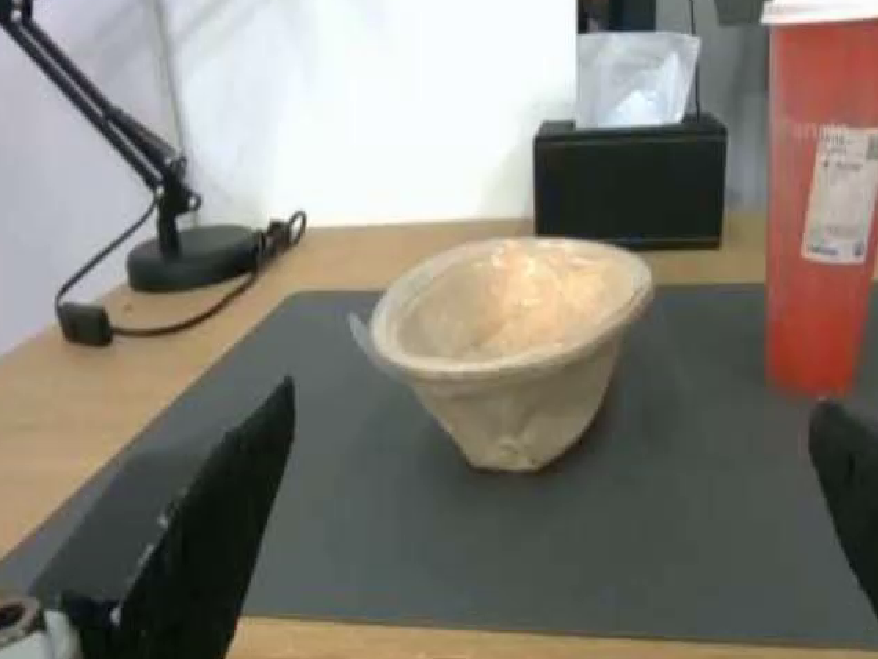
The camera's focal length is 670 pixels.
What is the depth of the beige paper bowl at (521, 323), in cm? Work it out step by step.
Actual size ≈ 13.7 cm
Opposite edges: (454, 249), (598, 407)
Size in the image = sqrt((598 - 454)^2 + (407 - 249)^2) = 214 px
Distance = focal length * actual size / size in the image = 670 * 13.7 / 214 = 42.9 cm
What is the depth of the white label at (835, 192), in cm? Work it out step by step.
Actual size ≈ 3.6 cm
Opposite edges: (811, 189), (875, 198)
Size in the image = sqrt((875 - 811)^2 + (198 - 189)^2) = 65 px
Distance = focal length * actual size / size in the image = 670 * 3.6 / 65 = 37.1 cm
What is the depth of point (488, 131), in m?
0.847
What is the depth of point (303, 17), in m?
0.835
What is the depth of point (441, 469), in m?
0.390
